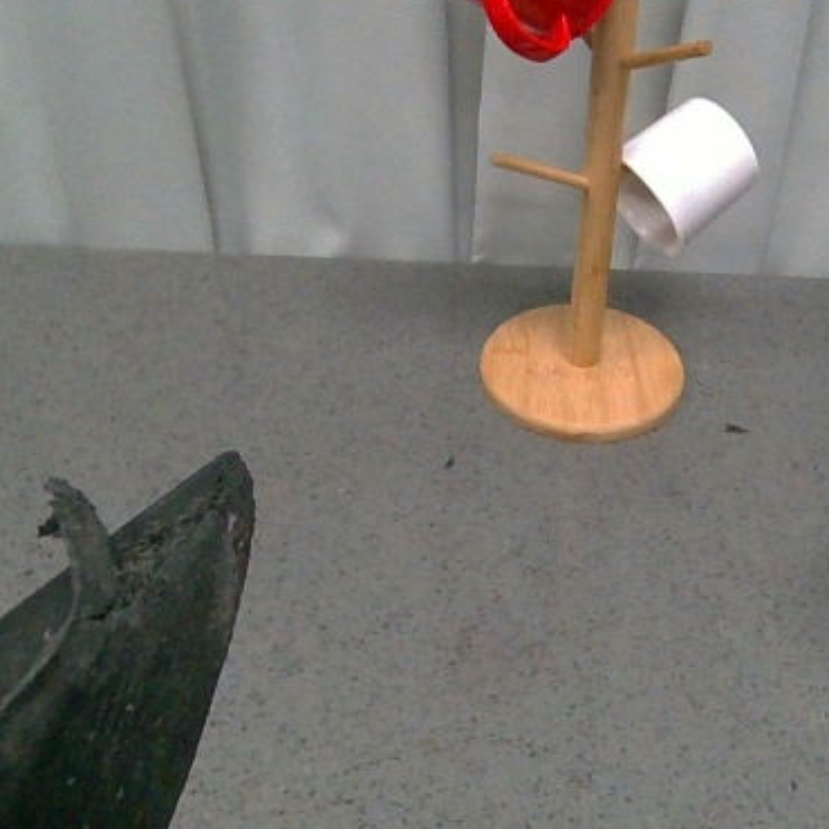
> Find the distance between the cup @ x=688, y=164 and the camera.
50 cm.
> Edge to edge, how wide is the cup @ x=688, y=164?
6 cm.
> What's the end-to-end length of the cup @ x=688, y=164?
9 cm.
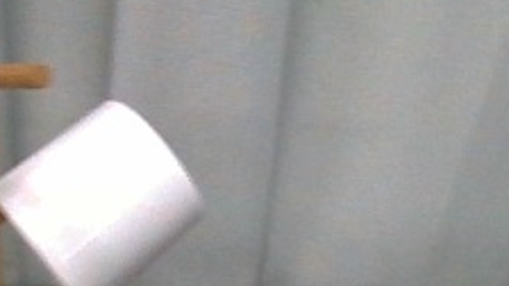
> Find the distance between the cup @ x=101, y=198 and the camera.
35 cm.
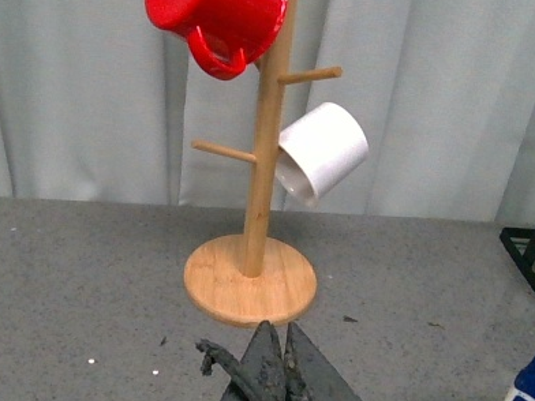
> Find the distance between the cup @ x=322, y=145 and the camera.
46 cm.
